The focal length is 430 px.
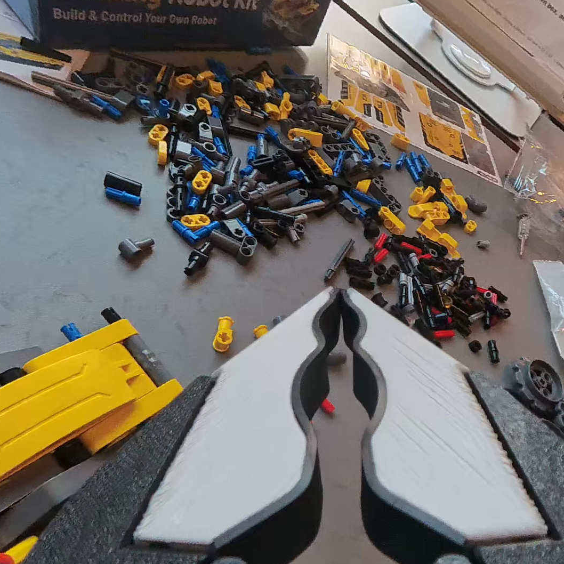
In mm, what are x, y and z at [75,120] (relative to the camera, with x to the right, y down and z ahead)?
(-107, -83, 262)

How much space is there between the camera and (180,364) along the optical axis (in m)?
0.194

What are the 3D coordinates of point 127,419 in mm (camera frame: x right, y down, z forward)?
(-55, 51, 160)

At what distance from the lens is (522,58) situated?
1.363 feet

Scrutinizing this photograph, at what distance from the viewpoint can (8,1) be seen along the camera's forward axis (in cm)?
28.8

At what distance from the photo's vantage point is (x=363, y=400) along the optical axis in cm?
10.7

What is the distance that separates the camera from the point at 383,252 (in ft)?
0.930

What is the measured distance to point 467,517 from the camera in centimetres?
5.9

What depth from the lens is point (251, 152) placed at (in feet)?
0.961

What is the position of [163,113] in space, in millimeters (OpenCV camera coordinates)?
(-65, -95, 276)

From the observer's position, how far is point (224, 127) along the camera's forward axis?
0.296 m

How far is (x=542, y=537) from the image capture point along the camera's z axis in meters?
0.055
